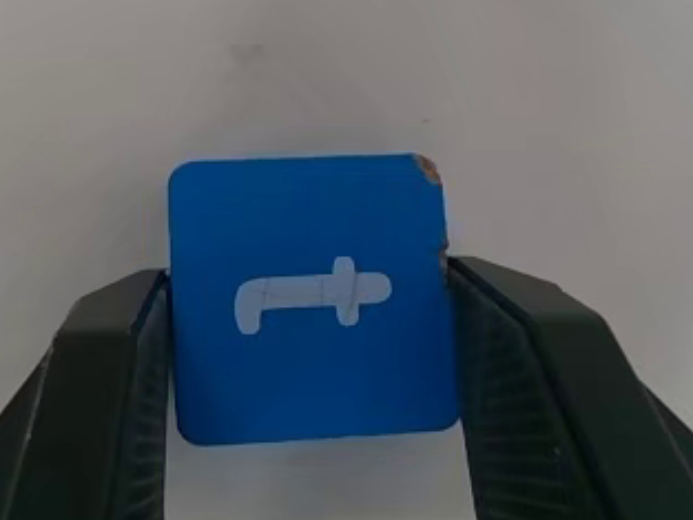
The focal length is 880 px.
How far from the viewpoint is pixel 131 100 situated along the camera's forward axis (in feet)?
0.36

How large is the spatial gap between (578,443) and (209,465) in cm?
5.0

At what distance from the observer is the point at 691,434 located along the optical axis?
0.226 feet

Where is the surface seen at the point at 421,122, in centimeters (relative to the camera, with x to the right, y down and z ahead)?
(1.0, -1.8, 11.5)

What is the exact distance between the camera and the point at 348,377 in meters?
0.10

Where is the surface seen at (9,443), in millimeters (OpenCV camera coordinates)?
(-26, 14, 66)

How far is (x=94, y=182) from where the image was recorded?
108 millimetres

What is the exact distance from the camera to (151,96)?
0.11m

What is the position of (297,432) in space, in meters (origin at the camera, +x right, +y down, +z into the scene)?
(-0.005, 0.018, 0.093)

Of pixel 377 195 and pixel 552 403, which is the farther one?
pixel 377 195

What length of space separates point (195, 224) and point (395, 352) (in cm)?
2.6

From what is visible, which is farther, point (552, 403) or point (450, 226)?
point (450, 226)

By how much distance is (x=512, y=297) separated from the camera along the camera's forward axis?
0.275ft

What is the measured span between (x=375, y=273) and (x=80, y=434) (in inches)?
1.54

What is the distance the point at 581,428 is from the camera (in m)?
0.07

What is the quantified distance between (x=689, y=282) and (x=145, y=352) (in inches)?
2.88

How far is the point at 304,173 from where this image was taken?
0.10 m

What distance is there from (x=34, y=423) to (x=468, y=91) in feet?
0.24

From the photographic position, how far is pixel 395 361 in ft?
0.31
